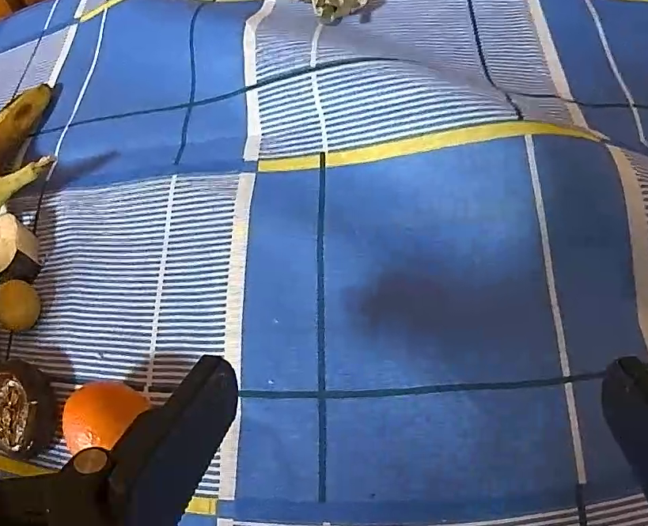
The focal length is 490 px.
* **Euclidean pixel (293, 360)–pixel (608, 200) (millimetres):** 145
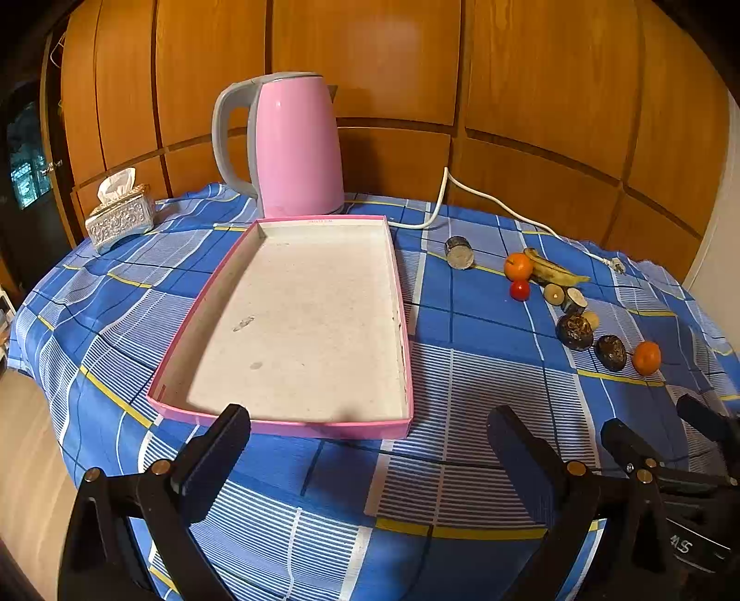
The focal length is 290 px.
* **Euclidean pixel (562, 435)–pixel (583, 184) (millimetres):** 529
